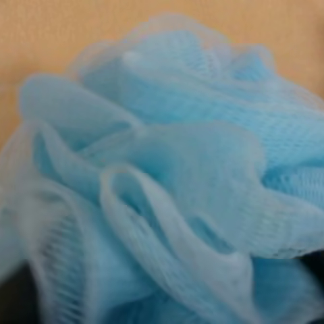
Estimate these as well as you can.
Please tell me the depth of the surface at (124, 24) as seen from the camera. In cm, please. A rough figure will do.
Approximately 23 cm.
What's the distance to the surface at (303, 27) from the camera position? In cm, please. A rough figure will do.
Somewhere near 24 cm.
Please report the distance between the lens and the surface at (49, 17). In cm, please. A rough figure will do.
22 cm from the camera.
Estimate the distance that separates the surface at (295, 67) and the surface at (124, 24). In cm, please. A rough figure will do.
Looks like 10 cm.
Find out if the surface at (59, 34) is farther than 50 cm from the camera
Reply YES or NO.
NO
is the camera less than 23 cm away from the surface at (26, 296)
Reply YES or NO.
YES
